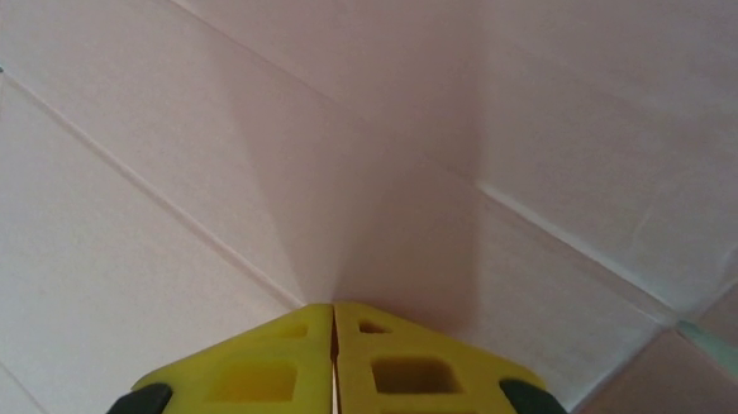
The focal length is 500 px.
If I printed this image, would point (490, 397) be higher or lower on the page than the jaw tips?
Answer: lower
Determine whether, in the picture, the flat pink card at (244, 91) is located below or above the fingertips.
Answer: above
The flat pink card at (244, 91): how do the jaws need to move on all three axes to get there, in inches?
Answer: 0.7 to the left, 1.6 up, 0.8 forward
